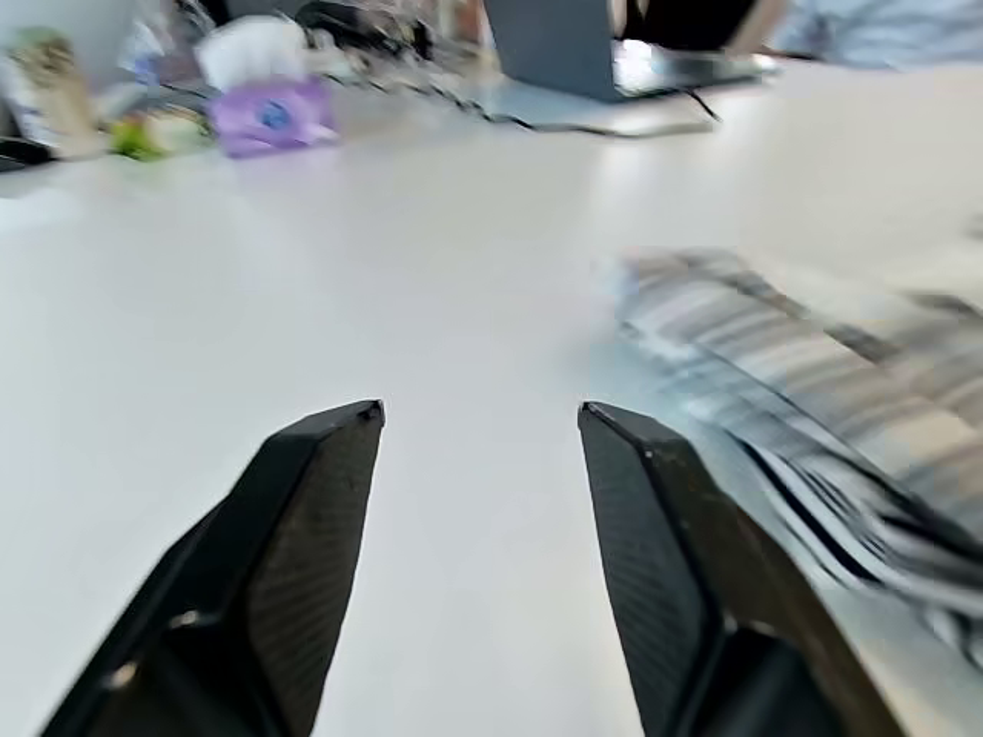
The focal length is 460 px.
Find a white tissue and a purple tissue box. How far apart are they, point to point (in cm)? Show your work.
White tissue: at (264, 52), depth: about 48.4 cm
Purple tissue box: at (271, 115), depth: about 49.5 cm
Gap across the image: about 6.0 cm
Depth gap = 49.5 - 48.4 = 1.1 cm
Distance = sqrt(gap across the image^2 + depth gap^2) = sqrt(6.0^2 + 1.1^2) = 6.1 cm
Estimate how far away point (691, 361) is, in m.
0.172
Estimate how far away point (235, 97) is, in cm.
48.6
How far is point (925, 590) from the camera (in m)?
0.114
